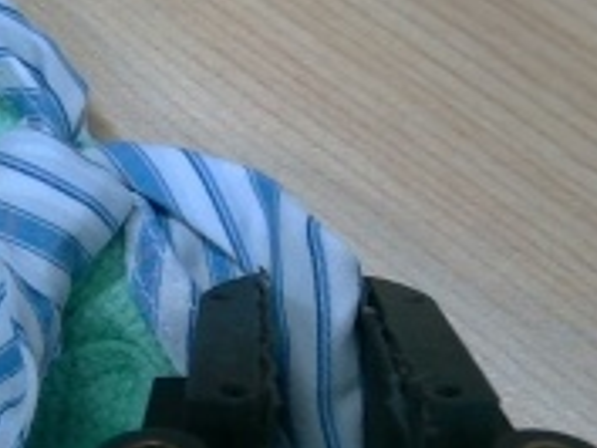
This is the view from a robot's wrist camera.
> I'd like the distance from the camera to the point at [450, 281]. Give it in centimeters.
Roughly 12 cm
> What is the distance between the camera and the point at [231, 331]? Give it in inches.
Roughly 3 in
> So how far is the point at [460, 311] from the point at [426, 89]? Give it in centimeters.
Roughly 4 cm
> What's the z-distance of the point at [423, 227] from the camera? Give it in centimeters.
Roughly 12 cm
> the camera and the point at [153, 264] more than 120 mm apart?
No
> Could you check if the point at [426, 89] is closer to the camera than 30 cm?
Yes
